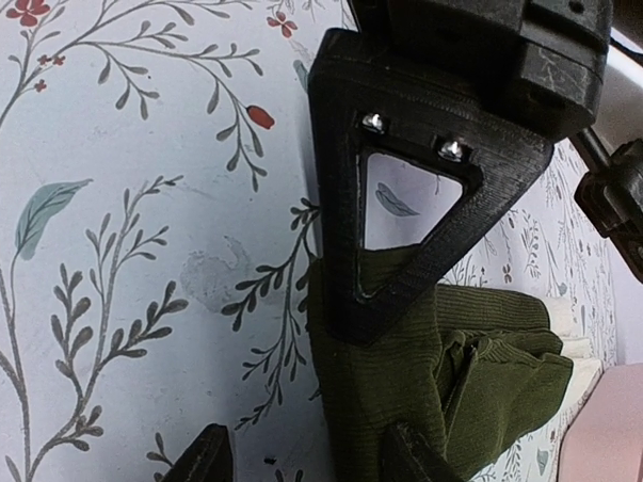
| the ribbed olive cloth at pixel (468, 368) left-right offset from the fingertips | Right by 67 mm |
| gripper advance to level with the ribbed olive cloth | 39 mm |
